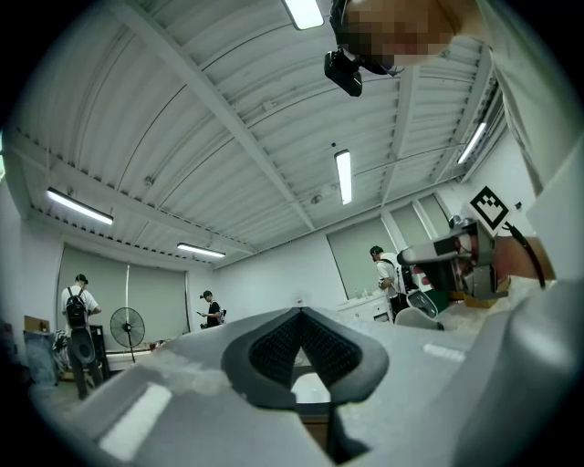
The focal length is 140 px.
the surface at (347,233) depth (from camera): 326.3cm
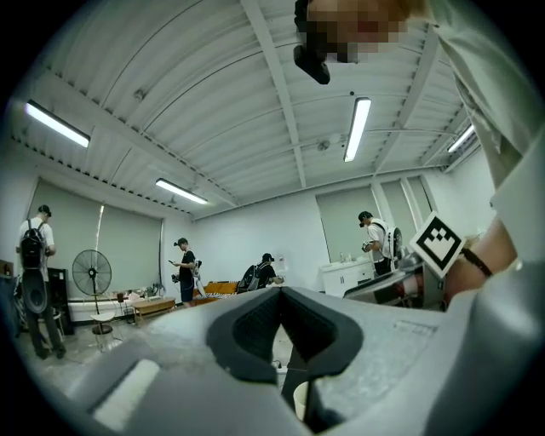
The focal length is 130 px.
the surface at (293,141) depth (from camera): 159.2cm
